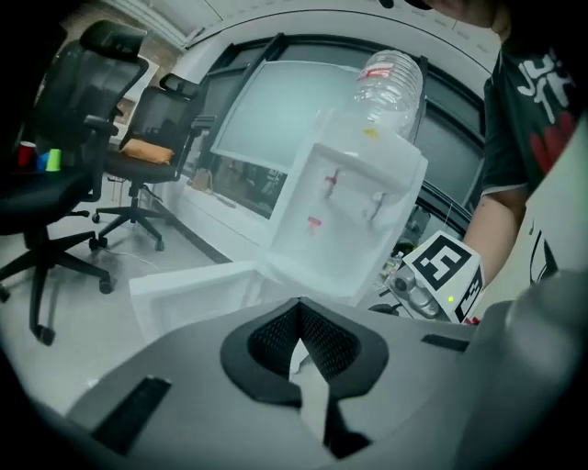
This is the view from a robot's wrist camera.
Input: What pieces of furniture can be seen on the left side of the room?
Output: Black office chairs
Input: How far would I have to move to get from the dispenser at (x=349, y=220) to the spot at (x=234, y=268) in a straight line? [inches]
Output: 12.3
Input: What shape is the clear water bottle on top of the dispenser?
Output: It is roughly cylindrical with ridged sides.
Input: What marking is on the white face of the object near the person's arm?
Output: It has a black square marker with a white pattern inside it.
